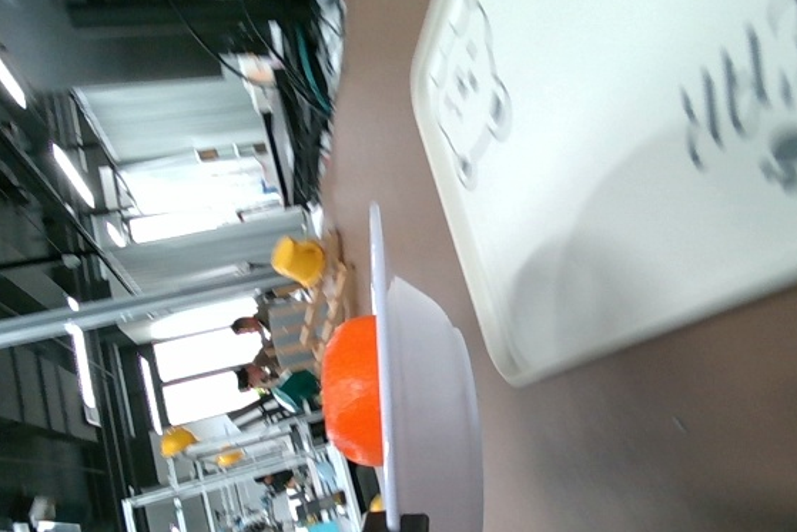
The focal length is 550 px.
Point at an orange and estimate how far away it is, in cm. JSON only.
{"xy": [355, 388], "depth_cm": 21.0}
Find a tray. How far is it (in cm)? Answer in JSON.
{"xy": [657, 167], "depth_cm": 23.7}
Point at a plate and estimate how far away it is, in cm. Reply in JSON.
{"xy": [424, 424], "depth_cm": 17.1}
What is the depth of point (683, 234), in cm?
23.1
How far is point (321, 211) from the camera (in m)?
1.12
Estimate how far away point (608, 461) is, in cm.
33.1
